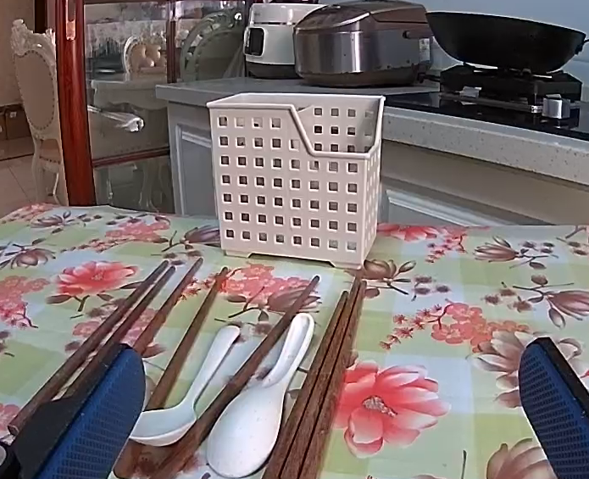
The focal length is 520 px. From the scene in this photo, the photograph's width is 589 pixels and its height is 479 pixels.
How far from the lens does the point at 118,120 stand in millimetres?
1537

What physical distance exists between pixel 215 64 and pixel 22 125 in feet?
14.913

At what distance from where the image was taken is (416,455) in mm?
254

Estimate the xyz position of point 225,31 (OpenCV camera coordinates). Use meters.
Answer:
(-0.248, -0.710, 1.695)

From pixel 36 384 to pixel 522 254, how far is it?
442 mm

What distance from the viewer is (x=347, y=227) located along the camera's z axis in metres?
0.456

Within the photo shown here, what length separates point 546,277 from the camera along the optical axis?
1.434 feet

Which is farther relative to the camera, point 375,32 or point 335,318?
point 375,32

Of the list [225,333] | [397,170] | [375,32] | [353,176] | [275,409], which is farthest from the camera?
[375,32]

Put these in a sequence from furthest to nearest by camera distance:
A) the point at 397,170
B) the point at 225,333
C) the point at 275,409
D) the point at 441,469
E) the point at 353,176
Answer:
the point at 397,170
the point at 353,176
the point at 225,333
the point at 275,409
the point at 441,469

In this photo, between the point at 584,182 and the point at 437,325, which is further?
the point at 584,182

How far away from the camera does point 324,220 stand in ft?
1.508

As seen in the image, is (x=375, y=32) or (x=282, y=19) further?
(x=282, y=19)

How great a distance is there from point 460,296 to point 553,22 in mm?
942

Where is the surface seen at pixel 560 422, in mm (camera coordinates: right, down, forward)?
(51, 36, 88)

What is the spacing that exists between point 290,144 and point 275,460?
27.1 cm

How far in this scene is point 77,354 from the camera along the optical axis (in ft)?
1.107

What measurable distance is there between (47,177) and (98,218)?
2300 mm

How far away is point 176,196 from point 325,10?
0.697 m

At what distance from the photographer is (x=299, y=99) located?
1.648ft

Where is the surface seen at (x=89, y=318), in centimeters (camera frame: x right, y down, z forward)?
(-16.5, 6.4, 39.4)

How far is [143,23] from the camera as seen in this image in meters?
1.489

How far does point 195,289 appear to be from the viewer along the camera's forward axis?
1.442 feet
